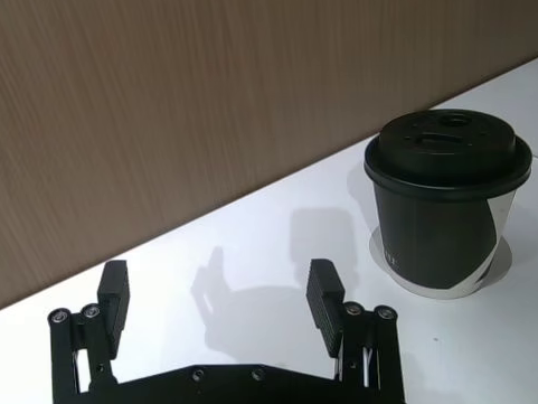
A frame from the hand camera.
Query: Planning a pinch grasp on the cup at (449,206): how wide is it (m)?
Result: Roughly 0.085 meters.
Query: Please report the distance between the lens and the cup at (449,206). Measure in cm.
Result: 23.3 centimeters or so.
